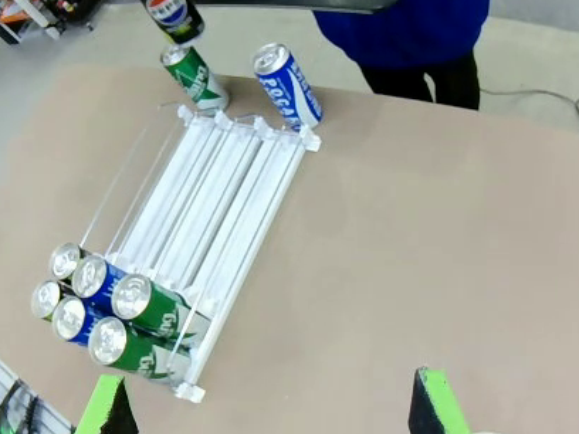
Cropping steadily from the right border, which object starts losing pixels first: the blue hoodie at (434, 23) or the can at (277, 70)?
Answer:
the blue hoodie
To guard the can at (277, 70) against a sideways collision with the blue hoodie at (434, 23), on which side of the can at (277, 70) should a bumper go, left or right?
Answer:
right
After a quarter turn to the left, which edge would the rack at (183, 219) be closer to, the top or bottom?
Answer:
bottom
